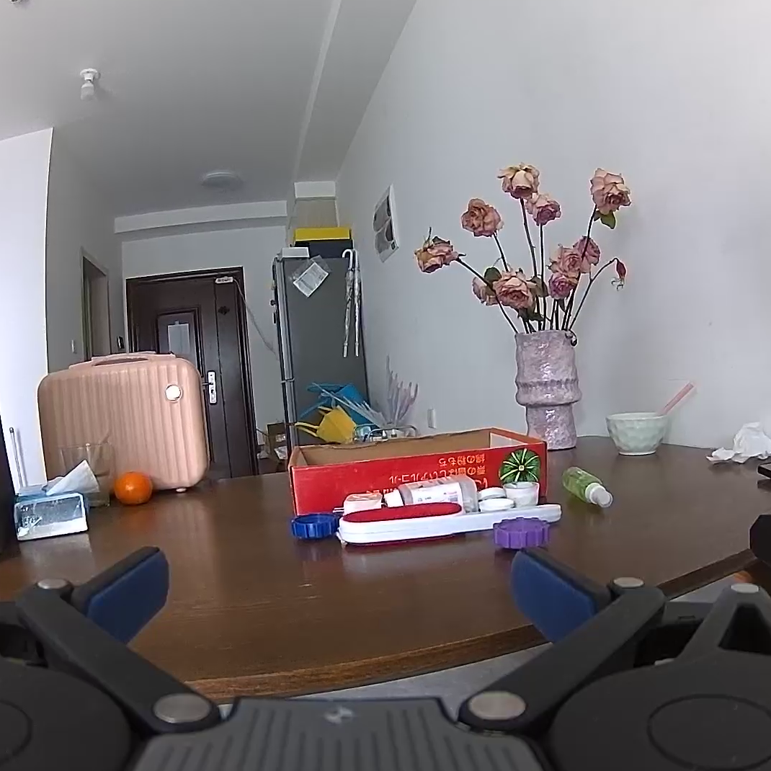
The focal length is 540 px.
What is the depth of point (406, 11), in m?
1.935
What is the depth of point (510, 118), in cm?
136.3
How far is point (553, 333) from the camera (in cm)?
100.2
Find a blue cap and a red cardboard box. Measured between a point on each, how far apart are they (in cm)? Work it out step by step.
Blue cap: at (310, 524), depth ~ 57.5 cm
Red cardboard box: at (323, 472), depth ~ 64.5 cm
Offset in the image plane ~ 5.1 cm
Depth offset = 64.5 - 57.5 = 7.0 cm
Total distance = sqrt(offset in the image plane**2 + depth offset**2) = sqrt(5.1**2 + 7.0**2) = 8.7 cm
